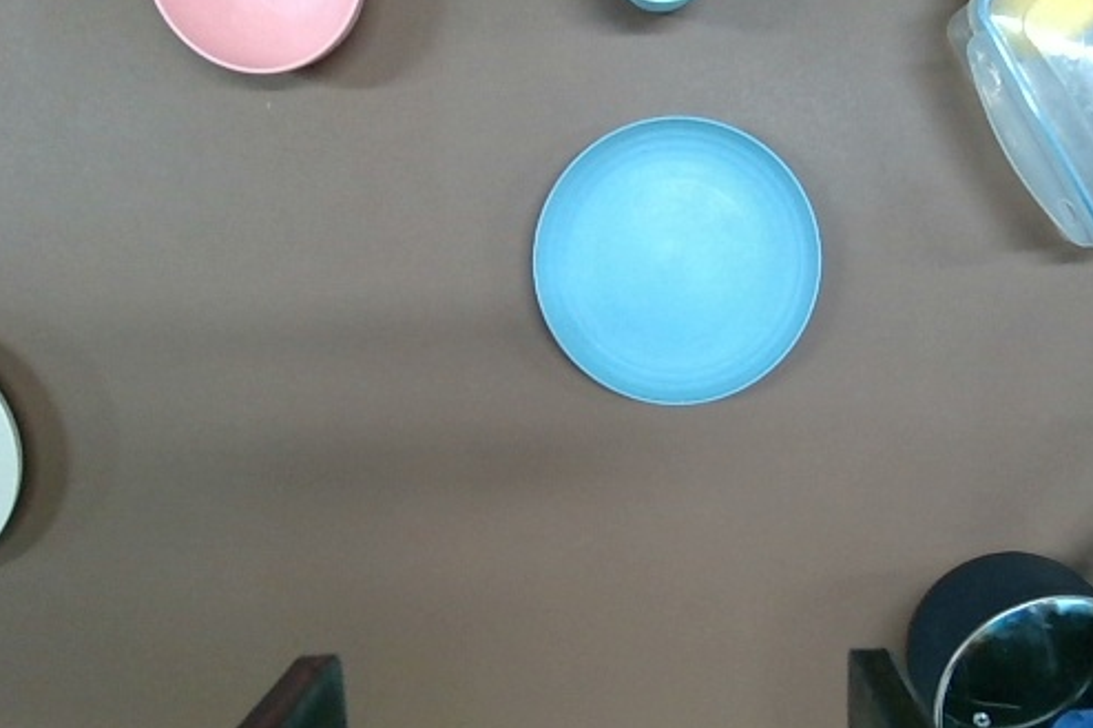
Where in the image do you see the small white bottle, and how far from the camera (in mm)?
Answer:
Can't see any small white bottle
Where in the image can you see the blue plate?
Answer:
678,257
